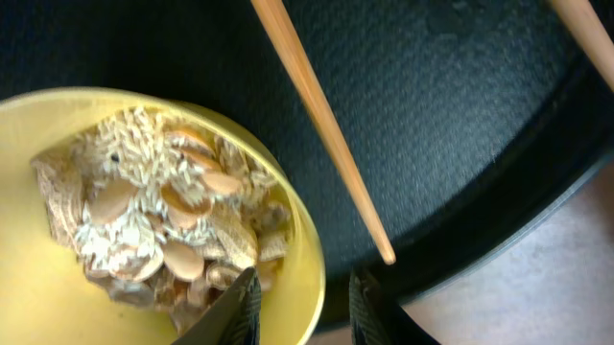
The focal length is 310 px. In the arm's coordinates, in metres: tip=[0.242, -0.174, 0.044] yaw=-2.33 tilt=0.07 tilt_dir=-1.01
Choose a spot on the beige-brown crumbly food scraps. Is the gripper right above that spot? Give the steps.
Beige-brown crumbly food scraps: pixel (164, 211)
Spot straight below the gripper: (304, 201)
Error right in the picture ≈ -0.053 m
Error up in the picture ≈ 0.009 m (as if seen from straight overhead; perspective puts the point's pixel below the landing spot)
Picture right, in the arm's axes = (cos(yaw), sin(yaw)) = (cos(-2.33), sin(-2.33)) = (-0.688, -0.725)
Picture up, in the arm's axes = (-sin(yaw), cos(yaw)) = (0.725, -0.688)
Move = error right × picture right + error up × picture up = -0.053 × (-0.688, -0.725) + 0.009 × (0.725, -0.688) = (0.043, 0.032) m
Goal = tip + move = (0.242, -0.174) + (0.043, 0.032) = (0.285, -0.142) m
Distance to move = √(0.043² + 0.032²) = 0.054 m
Lined up (within 0.02 m)? 0.054 ≥ 0.02, so no
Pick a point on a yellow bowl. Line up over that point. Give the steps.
Yellow bowl: pixel (39, 287)
Spot straight below the gripper: (304, 201)
Error right in the picture ≈ -0.104 m
Error up in the picture ≈ -0.020 m
Picture right, in the arm's axes = (cos(yaw), sin(yaw)) = (cos(-2.33), sin(-2.33)) = (-0.688, -0.725)
Picture up, in the arm's axes = (-sin(yaw), cos(yaw)) = (0.725, -0.688)
Move = error right × picture right + error up × picture up = -0.104 × (-0.688, -0.725) + (-0.020) × (0.725, -0.688) = (0.057, 0.089) m
Goal = tip + move = (0.242, -0.174) + (0.057, 0.089) = (0.299, -0.085) m
Distance to move = √(0.057² + 0.089²) = 0.106 m
Already lined up (within 0.02 m)? 0.106 ≥ 0.02, so no
